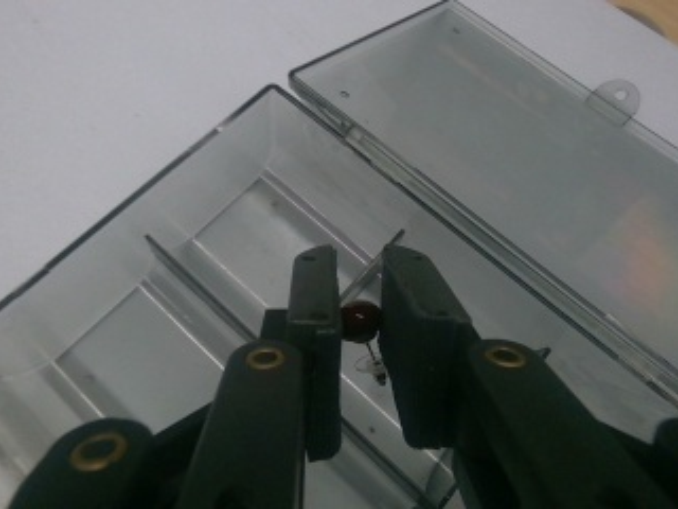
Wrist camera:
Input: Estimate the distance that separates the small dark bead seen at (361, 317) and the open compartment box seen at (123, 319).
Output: ~3.9 inches
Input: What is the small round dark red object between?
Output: The two gripper jaws
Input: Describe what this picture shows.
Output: A dark gripper holds a small, round, dark red object over an open clear plastic box with dividers, which rests on a white surface.
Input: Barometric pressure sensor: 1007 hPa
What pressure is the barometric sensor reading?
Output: The barometric pressure sensor reads 1007 hPa.
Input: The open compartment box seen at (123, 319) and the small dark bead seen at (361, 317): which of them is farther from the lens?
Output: the open compartment box
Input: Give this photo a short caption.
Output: Gripper at work over a clear case
